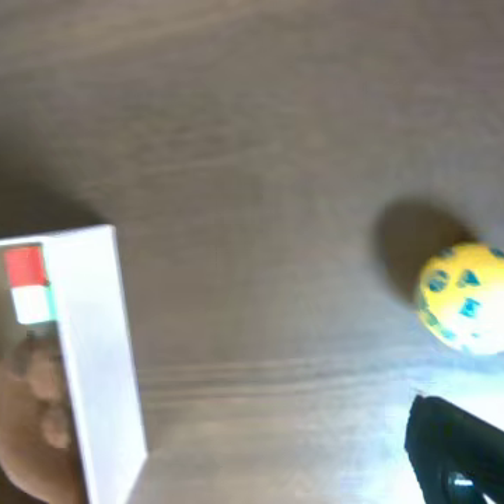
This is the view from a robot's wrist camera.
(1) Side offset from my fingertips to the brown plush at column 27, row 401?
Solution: left by 11.3 centimeters
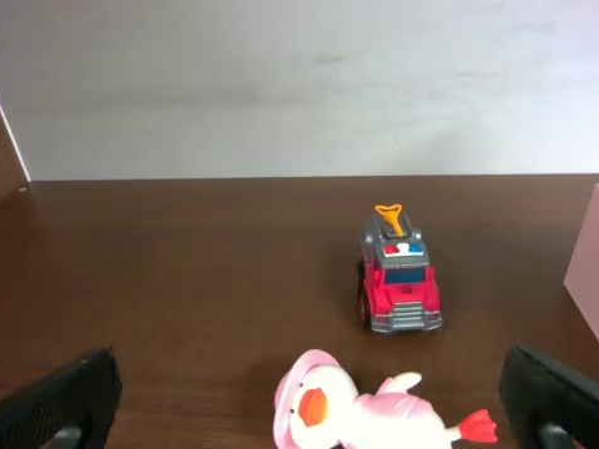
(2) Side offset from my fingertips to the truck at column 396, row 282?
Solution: right by 6.7 centimeters
